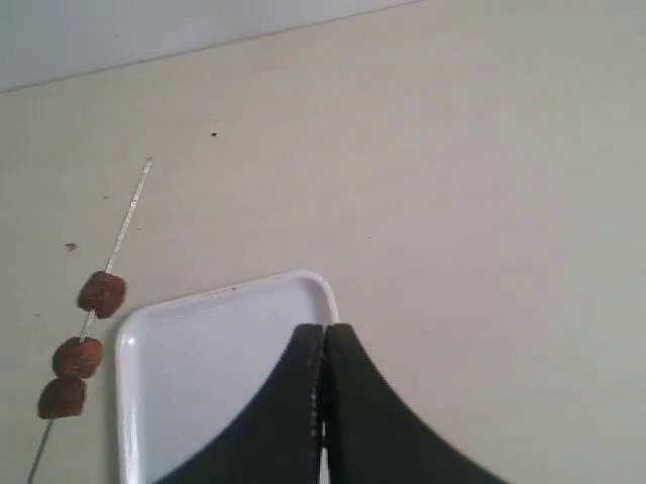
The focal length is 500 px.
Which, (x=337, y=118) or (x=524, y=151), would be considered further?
(x=337, y=118)

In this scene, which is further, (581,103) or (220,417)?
(581,103)

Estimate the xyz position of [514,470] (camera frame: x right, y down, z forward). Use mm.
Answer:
(146, 187, 379)

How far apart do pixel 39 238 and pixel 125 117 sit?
5.83 inches

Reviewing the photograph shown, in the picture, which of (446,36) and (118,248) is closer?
(118,248)

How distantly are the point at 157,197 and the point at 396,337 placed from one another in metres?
0.26

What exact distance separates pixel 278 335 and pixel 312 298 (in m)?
0.04

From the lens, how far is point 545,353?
1.328 ft

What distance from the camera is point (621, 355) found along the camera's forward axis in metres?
0.40

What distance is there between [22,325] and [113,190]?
14.7 cm

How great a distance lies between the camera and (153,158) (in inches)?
19.88

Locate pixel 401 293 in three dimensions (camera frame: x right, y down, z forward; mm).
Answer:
(70, 62, 432)

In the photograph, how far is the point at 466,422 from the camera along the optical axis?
0.39m

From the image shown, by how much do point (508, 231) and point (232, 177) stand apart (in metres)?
0.26

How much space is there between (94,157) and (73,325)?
17.0 centimetres

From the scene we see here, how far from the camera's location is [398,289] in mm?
434

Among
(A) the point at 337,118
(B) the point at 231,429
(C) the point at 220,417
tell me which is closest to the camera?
(B) the point at 231,429

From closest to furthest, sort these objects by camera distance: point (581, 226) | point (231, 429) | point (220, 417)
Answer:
point (231, 429)
point (220, 417)
point (581, 226)

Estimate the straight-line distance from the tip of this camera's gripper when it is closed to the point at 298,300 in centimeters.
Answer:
32.1

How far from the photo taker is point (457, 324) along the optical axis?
419 millimetres

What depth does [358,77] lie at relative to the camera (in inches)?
20.24

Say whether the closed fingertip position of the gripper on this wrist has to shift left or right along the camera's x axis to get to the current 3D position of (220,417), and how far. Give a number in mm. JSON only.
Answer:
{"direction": "left", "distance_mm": 84}

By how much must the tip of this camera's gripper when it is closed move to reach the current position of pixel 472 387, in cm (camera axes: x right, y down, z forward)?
(12.0, 9.9, 28.1)

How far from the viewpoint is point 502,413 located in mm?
393

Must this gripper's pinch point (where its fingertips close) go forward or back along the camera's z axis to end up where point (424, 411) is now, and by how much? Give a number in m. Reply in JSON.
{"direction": "forward", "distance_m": 0.279}

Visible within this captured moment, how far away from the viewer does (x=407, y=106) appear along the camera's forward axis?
19.52 inches

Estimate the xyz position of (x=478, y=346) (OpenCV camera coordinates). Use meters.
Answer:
(0.130, 0.102, 0.412)
